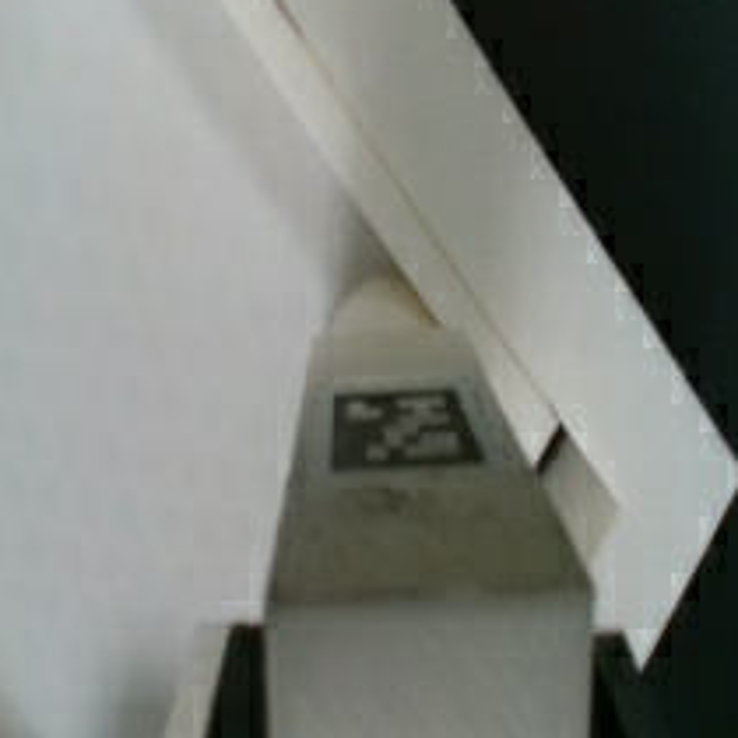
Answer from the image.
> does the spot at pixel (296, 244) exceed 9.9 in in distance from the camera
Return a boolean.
False
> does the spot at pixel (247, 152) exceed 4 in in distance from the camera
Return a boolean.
True
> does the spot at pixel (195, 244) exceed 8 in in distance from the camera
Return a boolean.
False
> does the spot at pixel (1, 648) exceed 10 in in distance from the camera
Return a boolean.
False
